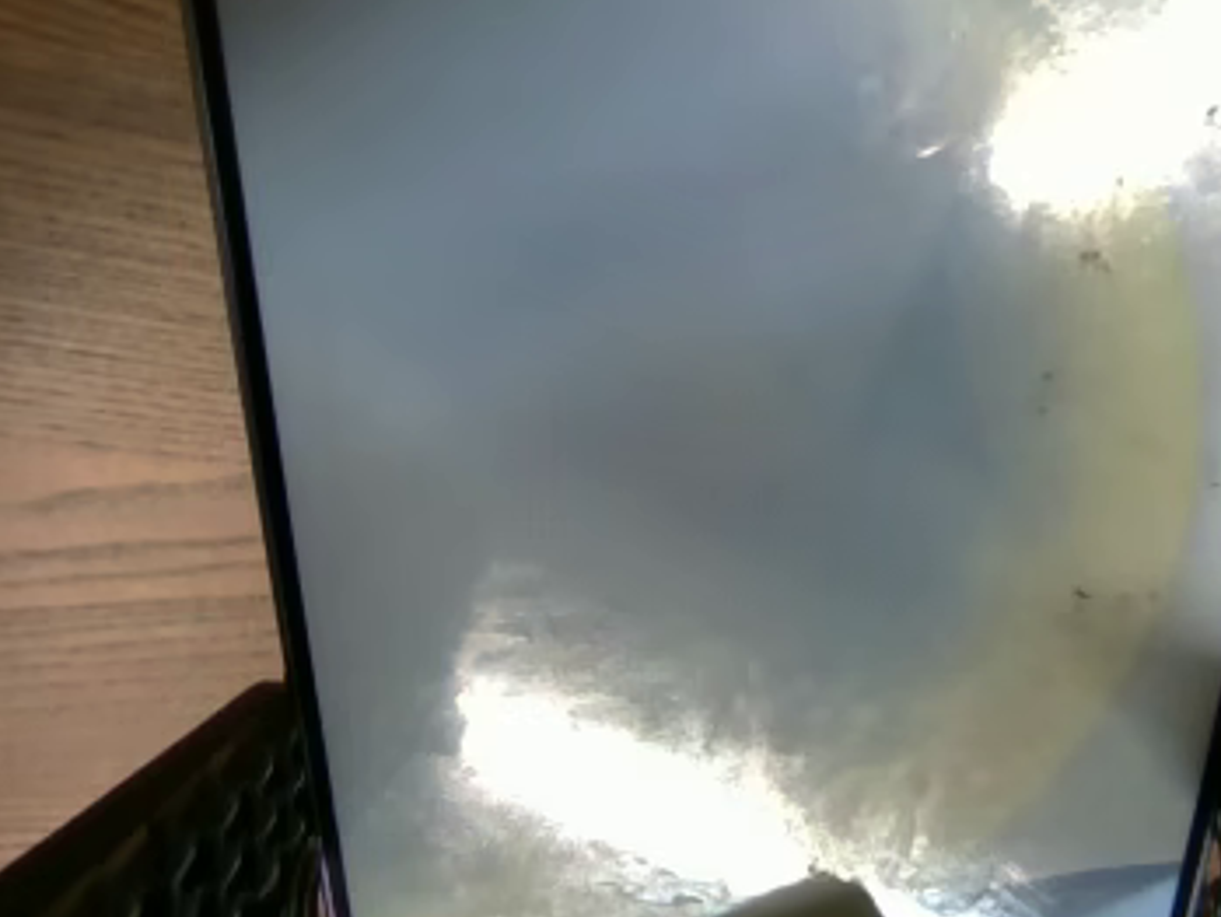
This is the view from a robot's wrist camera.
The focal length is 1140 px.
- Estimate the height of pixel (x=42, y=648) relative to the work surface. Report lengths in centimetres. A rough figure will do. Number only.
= 0
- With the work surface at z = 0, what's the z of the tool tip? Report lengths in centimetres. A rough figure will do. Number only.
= 19
